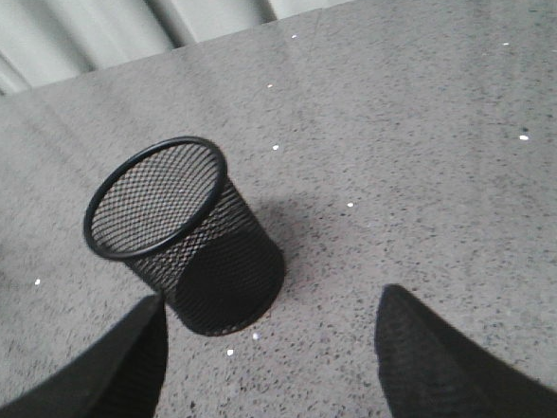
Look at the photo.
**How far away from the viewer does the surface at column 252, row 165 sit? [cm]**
39.7 centimeters

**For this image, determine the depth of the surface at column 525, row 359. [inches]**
8.8 inches

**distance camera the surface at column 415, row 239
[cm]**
28.8 centimeters

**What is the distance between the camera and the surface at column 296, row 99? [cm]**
43.8 centimeters

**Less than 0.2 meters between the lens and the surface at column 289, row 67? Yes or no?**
no

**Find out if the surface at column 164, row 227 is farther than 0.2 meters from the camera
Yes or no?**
yes

